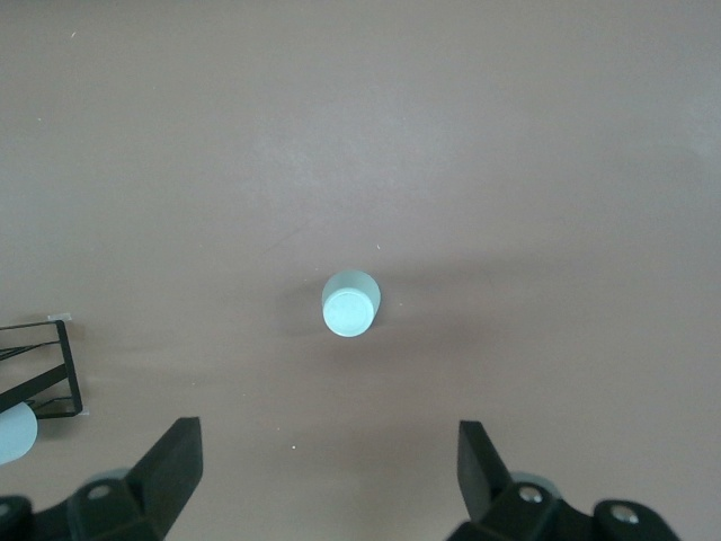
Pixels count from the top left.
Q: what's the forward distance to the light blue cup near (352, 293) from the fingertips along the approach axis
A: Approx. 31.8 cm.
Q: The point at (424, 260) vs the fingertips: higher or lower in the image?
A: Higher.
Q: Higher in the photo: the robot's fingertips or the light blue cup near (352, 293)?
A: The light blue cup near (352, 293).
